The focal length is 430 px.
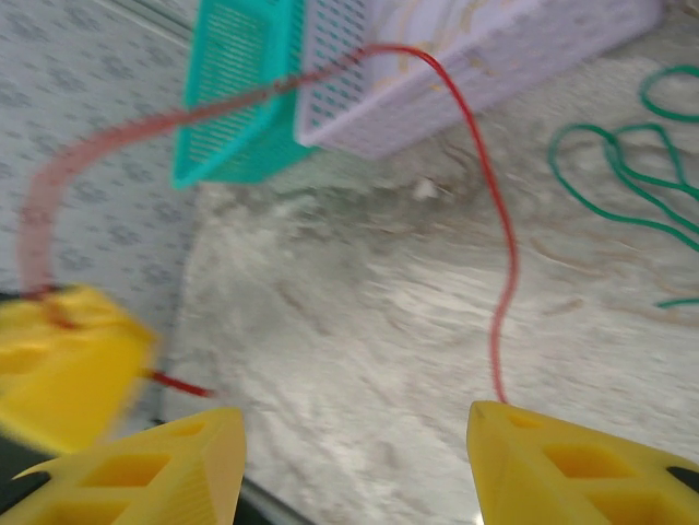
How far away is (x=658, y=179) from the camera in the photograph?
0.216 metres

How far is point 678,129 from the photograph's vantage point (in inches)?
8.81

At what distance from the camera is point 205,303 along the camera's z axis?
64.8 centimetres

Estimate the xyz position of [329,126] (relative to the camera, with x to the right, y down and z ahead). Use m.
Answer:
(-0.017, -0.105, 0.329)

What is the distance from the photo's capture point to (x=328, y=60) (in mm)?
395

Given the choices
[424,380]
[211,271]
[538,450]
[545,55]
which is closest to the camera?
[538,450]

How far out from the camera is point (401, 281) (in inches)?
13.95

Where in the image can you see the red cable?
[513,263]

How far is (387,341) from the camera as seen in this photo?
354 mm

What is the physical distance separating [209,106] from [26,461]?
54.1 cm

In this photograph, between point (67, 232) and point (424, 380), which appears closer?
point (424, 380)

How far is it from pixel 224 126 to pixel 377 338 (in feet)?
1.270

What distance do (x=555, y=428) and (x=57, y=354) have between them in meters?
0.124

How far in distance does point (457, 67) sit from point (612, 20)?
85 mm

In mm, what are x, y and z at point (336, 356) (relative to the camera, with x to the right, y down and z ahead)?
(-13, 87, 398)

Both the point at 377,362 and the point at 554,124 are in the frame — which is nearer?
the point at 554,124

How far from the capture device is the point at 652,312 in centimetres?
21.8

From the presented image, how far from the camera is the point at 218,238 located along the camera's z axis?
658mm
